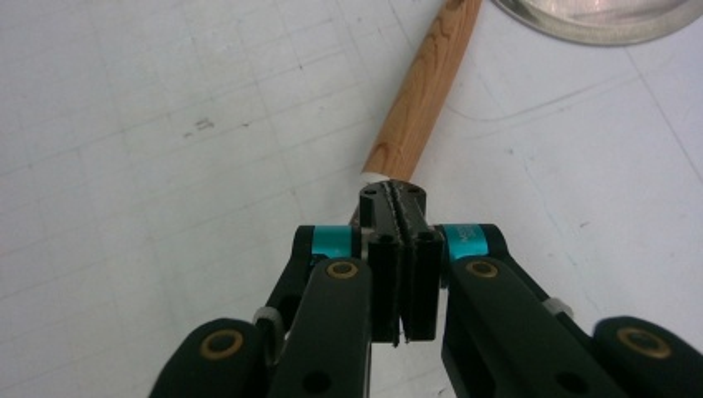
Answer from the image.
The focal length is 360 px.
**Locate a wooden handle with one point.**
(423, 92)

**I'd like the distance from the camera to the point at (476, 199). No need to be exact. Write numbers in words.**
One hundred sixty-four millimetres

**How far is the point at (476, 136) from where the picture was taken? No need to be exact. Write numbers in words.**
One hundred seventy millimetres

